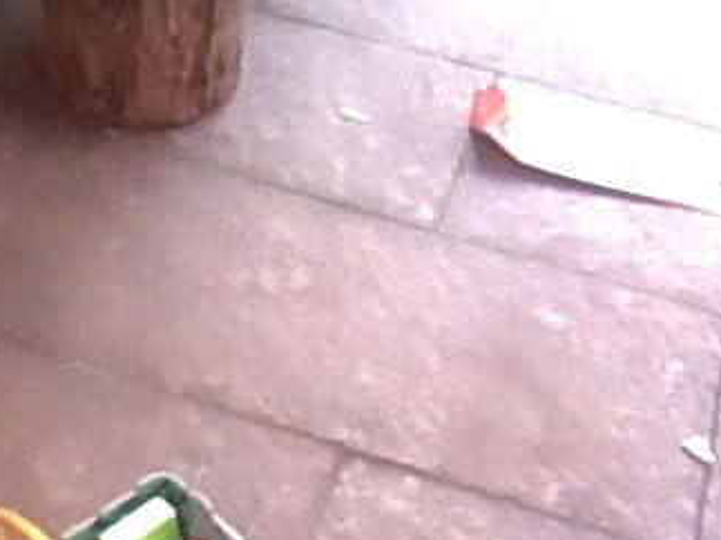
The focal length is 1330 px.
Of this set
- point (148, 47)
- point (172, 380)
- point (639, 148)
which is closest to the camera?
point (172, 380)

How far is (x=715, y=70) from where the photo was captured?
5.370 ft

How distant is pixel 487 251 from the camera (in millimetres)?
1356

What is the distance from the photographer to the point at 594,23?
1676 millimetres

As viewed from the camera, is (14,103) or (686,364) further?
(14,103)

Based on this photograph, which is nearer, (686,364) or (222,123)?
(686,364)

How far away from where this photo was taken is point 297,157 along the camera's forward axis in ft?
4.705

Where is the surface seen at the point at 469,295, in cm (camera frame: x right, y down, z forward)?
(10.6, 2.5, 130.0)

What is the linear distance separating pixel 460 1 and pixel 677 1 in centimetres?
28.4

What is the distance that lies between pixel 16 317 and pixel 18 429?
0.439 ft

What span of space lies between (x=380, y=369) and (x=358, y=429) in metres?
0.076

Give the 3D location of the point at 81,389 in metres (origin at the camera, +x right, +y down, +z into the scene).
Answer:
(-0.243, 0.104, 1.147)

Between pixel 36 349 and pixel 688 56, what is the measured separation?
2.942ft

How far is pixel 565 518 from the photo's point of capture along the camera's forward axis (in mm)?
1121

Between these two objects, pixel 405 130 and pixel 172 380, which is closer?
pixel 172 380

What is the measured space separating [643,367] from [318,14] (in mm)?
652

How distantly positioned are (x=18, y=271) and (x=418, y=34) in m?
0.624

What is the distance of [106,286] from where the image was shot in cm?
124.2

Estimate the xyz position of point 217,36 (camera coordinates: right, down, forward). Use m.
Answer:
(-0.150, -0.244, 1.401)

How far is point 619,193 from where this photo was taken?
145.1 cm

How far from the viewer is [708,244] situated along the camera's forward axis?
1.413 meters

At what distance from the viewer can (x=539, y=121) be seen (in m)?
1.491

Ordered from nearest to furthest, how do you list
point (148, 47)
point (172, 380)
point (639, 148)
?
point (172, 380) < point (148, 47) < point (639, 148)
